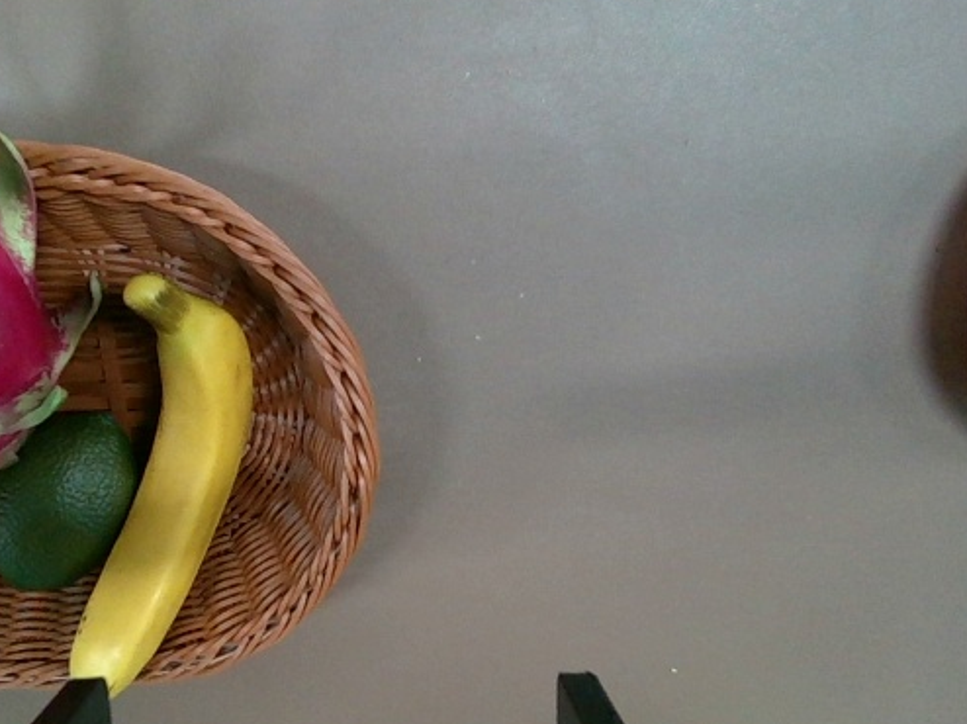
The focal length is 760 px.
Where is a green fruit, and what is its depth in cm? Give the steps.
Pixel: (51, 511)
Opposite edges: (18, 458), (109, 549)
Size in the image = √((109 - 18)² + (549 - 458)²) = 129 px
Real size ≈ 5.6 cm
Distance = focal length · real size / size in the image = 760 · 5.6 / 129 = 33.0 cm
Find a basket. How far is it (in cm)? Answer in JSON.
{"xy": [126, 218], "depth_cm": 31.6}
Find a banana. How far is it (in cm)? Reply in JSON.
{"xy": [147, 576], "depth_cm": 33.3}
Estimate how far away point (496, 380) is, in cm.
38.5
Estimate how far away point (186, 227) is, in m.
0.31
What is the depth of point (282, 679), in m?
0.44
